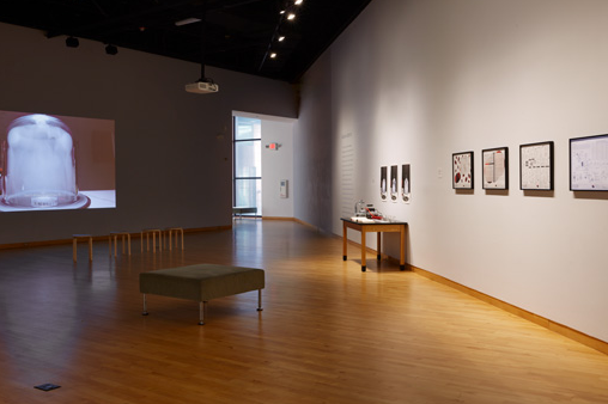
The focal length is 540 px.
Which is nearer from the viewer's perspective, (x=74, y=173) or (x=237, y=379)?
(x=237, y=379)

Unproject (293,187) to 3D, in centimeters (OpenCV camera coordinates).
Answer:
(-39, -59, 2104)

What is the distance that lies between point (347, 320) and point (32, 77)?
10.3m

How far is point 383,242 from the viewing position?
1010cm

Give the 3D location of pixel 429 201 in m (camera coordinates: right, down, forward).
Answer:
(1.88, -0.01, 8.00)

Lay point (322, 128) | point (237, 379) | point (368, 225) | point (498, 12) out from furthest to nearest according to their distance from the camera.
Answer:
point (322, 128), point (368, 225), point (498, 12), point (237, 379)

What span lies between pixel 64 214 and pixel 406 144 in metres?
8.56

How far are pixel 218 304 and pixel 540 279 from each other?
3576 mm

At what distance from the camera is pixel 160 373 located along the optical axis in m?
4.08

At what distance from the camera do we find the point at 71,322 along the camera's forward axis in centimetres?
563

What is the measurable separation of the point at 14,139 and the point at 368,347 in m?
10.5

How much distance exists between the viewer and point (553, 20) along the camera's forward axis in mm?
4868

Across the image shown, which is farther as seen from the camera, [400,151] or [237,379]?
[400,151]

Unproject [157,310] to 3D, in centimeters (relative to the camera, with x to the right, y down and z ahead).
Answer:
(-164, 121, 615)

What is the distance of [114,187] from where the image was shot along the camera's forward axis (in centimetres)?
1393

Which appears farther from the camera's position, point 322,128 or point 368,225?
point 322,128

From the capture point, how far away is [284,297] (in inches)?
263

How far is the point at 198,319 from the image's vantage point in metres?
5.73

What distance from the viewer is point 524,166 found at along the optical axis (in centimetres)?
536

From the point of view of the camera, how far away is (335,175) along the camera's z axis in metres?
14.2

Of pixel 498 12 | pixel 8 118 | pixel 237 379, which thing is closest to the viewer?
pixel 237 379

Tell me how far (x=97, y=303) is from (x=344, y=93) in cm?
825

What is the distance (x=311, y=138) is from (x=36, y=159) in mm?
7930
